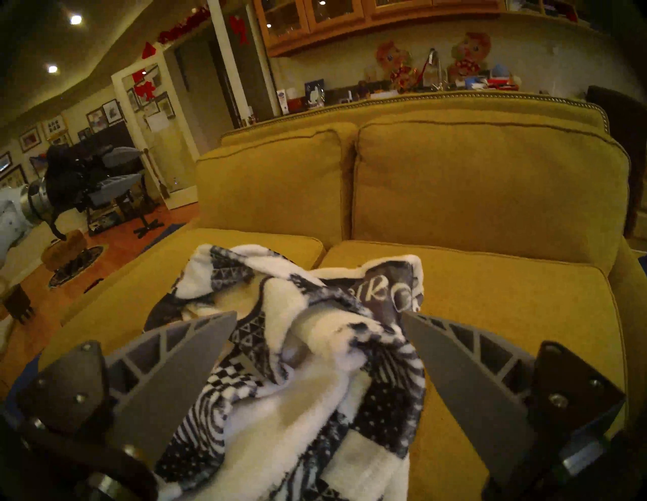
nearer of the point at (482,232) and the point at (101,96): The point at (482,232)
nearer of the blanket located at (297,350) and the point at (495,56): The blanket located at (297,350)
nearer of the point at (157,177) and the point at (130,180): The point at (130,180)
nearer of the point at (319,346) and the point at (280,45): The point at (319,346)
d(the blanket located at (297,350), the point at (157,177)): 405 centimeters
